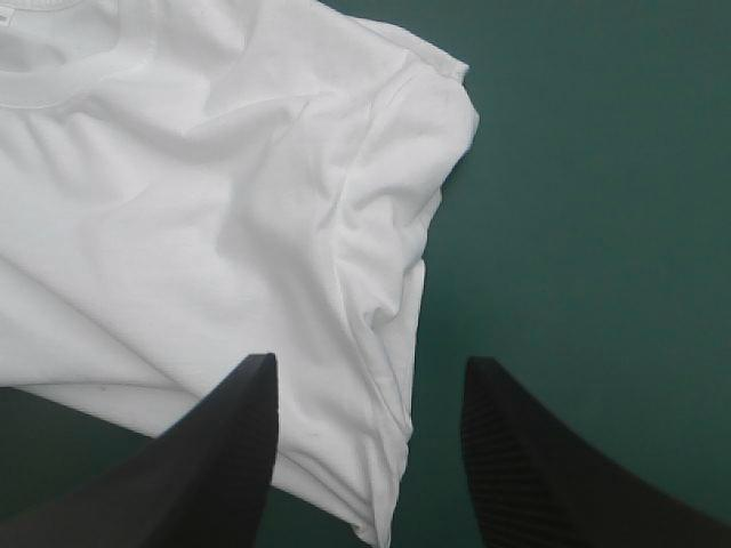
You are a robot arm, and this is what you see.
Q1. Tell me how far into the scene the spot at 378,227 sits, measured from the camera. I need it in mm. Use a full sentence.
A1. The photo places the spot at 378,227 at a depth of 310 mm.

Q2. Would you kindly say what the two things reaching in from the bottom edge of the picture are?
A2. Black gripper fingers

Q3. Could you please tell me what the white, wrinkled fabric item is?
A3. It is a white T-shirt.

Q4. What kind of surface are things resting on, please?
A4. A plain dark green surface

